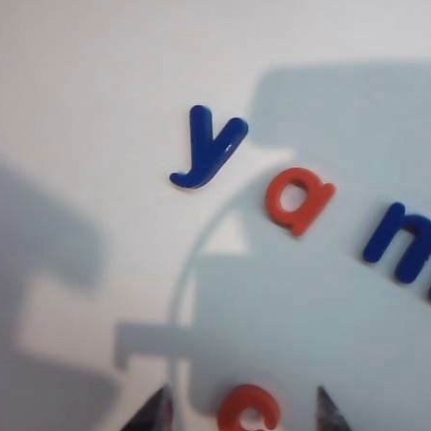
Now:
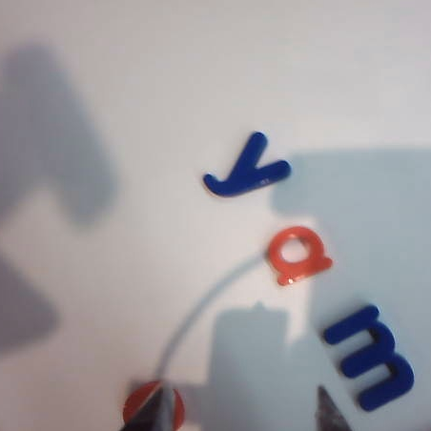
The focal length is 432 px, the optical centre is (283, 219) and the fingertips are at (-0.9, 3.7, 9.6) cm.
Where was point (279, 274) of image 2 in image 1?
[290, 226]
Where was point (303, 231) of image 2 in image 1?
[292, 172]
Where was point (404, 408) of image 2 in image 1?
out of view
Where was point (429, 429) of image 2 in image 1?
out of view
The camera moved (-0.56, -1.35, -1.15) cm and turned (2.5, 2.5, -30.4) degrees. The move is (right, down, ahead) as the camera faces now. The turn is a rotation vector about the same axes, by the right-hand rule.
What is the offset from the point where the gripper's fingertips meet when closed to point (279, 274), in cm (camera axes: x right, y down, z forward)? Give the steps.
Same point in image 1: (290, 226)
Lens distortion: small
With the camera's turn undone = (290, 226) rotated by (-2.5, -2.5, 30.4) degrees = (263, 242)
Disparity in y = 242 - 274 = -32 px
Pixels from centre = 242 - 219 = 23 px
Depth = (focal length × move down - pixels from centre × move ahead) / disparity = (432 × (-1.35) - 23 × (-1.15)) / (-32) = (-583.2 - (-26.45)) / (-32) = -556.75 / (-32) = 17.4 cm
Right of the camera = (x - centre x) × depth / focal length = (279 - 283) × 17.4 / 432 = -0.2 cm
Down from the camera = (y - centre y) × depth / focal length = (274 - 219) × 17.4 / 432 = 2.2 cm
Offset = (right, down, depth) - fingertips = (-0.2, 2.2, 17.4) - (-0.9, 3.7, 9.6) = (0.7, -1.5, 7.8) cm
Would the fingertips close on that exact spot? no
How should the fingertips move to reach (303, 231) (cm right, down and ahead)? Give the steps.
Same point in image 1: (292, 172)
Lens distortion: small
With the camera's turn undone = (292, 172) rotated by (-2.5, -2.5, 30.4) degrees = (292, 196)
Disparity in y = 196 - 231 = -35 px
Pixels from centre = 196 - 219 = -23 px
Depth = (focal length × move down - pixels from centre × move ahead) / disparity = (432 × (-1.35) - (-23) × (-1.15)) / (-35) = (-583.2 - 26.45) / (-35) = -609.65 / (-35) = 17.4 cm
Right of the camera = (x - centre x) × depth / focal length = (303 - 283) × 17.4 / 432 = 0.8 cm
Down from the camera = (y - centre y) × depth / focal length = (231 - 219) × 17.4 / 432 = 0.5 cm
Offset = (right, down, depth) - fingertips = (0.8, 0.5, 17.4) - (-0.9, 3.7, 9.6) = (1.7, -3.2, 7.8) cm
Would the fingertips close on that exact spot? no
